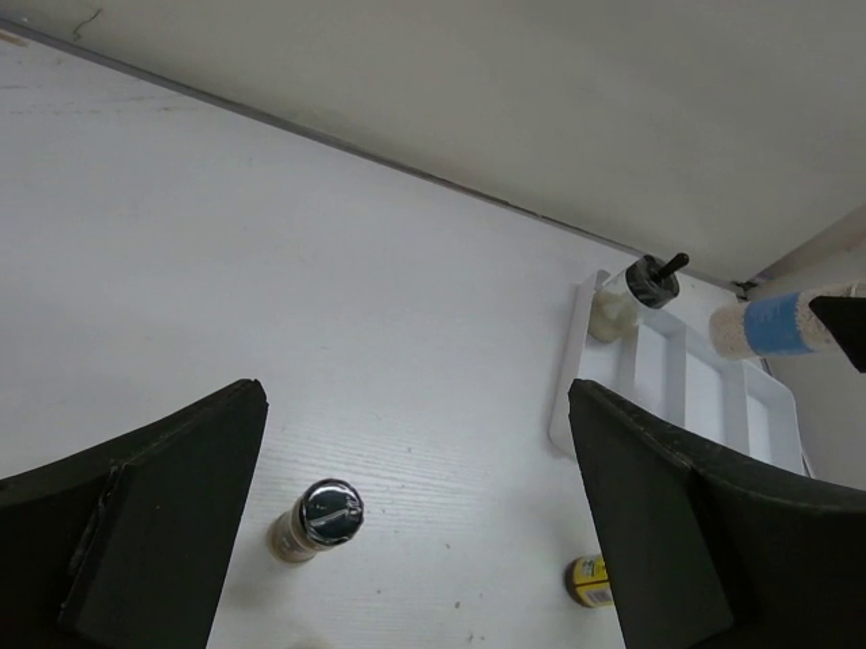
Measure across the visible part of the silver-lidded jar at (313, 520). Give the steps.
Real size ≈ 3.8 cm
Edge pixels: (295, 501), (337, 545)
Size in the image = √((337 − 295)² + (545 − 501)²) = 61 px
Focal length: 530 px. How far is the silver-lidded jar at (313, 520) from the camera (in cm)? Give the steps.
Depth = focal length × real size / size in the image = 530 × 3.8 / 61 = 33.0 cm
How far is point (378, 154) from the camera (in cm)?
67.0
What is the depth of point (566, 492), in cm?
54.5
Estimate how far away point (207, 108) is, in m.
0.57
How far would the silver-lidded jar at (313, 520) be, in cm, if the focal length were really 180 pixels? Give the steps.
Depth = focal length × real size / size in the image = 180 × 3.8 / 61 = 11.2 cm
